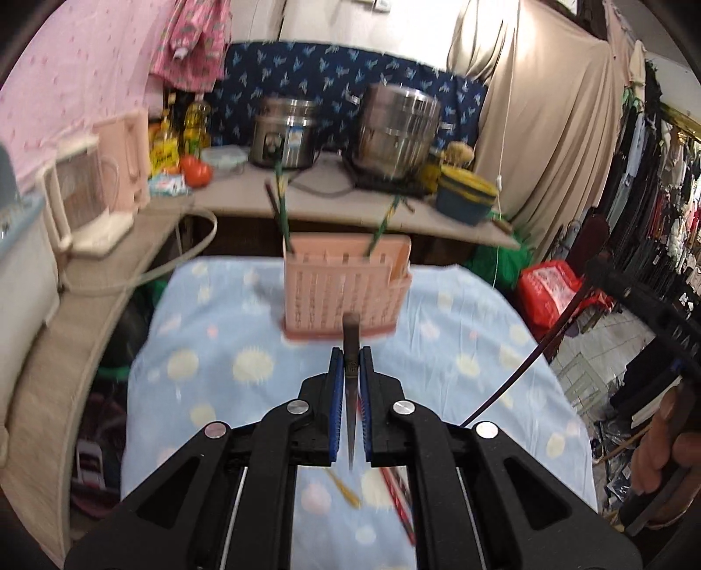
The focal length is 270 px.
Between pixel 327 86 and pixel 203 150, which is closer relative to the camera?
pixel 203 150

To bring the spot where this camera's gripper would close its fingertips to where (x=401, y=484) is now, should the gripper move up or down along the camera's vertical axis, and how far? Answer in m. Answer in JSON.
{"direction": "down", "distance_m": 0.208}

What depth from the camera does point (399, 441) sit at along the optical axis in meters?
0.067

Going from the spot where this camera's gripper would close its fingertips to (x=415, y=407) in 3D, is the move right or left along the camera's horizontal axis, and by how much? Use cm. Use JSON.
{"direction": "right", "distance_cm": 2.0}

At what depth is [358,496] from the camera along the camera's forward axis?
9.51 inches

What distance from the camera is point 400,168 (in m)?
0.845

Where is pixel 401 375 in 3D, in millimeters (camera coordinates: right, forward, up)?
(76, 386, -138)

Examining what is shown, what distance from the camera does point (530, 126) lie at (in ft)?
2.890

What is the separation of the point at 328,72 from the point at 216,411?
1191mm

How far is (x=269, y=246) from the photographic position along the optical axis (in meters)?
0.847

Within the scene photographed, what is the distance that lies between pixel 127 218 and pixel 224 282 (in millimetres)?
294

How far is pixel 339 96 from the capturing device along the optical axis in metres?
0.949

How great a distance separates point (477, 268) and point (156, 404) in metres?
1.122

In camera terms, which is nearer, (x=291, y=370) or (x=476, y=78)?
(x=291, y=370)

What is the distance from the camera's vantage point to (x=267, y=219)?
0.785 metres

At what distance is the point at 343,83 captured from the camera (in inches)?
35.63

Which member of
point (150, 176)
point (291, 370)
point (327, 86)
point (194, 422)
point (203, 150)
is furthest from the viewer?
point (327, 86)

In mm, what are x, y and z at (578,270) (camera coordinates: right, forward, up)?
(1167, 1020, 73)

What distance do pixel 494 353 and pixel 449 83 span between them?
115.6cm

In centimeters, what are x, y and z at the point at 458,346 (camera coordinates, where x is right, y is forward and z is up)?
(19.3, 45.0, -11.2)

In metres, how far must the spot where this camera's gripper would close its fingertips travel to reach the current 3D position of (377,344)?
0.298

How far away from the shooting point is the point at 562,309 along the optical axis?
885 millimetres

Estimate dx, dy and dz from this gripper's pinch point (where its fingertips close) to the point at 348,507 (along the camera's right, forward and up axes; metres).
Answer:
(-0.002, 0.099, -0.218)

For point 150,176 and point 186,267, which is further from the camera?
point 150,176

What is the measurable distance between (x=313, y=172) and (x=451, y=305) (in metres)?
0.702

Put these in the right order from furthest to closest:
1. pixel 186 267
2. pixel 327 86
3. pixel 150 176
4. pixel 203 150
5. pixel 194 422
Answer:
pixel 327 86
pixel 203 150
pixel 150 176
pixel 186 267
pixel 194 422

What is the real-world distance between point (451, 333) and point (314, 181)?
0.651 m
